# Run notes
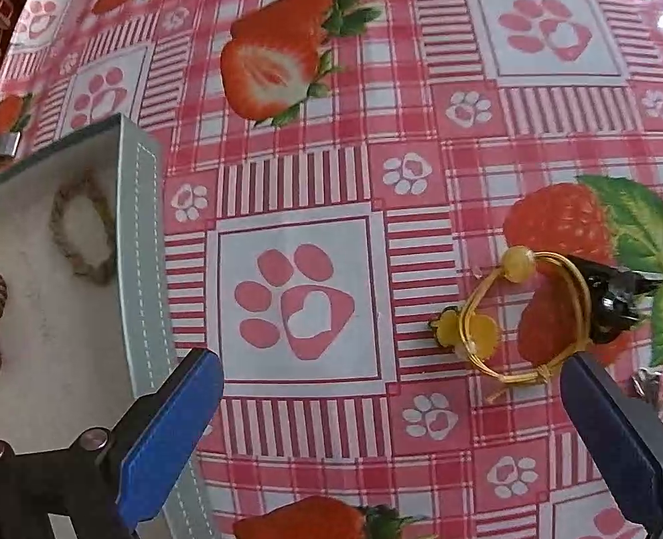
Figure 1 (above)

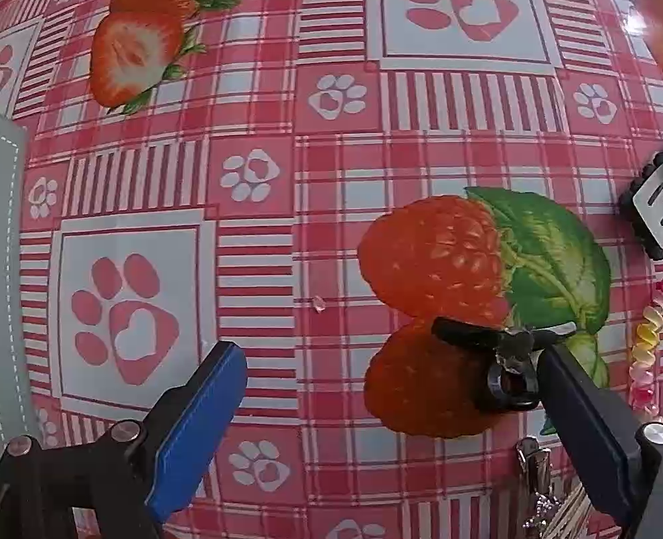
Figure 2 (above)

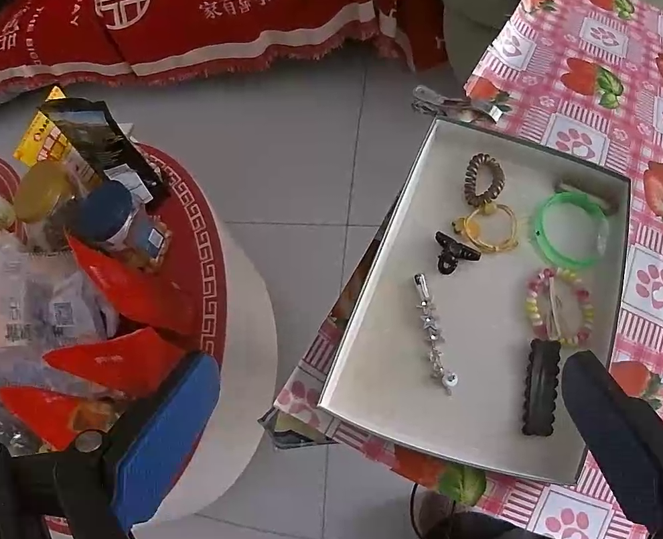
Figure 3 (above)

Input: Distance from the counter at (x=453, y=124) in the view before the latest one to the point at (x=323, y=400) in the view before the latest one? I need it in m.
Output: Around 0.100 meters.
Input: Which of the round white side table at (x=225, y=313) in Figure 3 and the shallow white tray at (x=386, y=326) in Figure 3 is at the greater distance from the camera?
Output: The round white side table lies farther out.
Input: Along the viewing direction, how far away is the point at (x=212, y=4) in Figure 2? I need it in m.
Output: Roughly 0.145 meters.
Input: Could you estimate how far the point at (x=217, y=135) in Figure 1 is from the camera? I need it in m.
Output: 0.183 meters, roughly.
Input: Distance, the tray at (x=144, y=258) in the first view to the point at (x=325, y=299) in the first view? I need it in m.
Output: I'd say 0.077 meters.
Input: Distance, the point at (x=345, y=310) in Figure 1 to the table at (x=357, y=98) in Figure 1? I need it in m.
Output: Roughly 0.091 meters in a straight line.
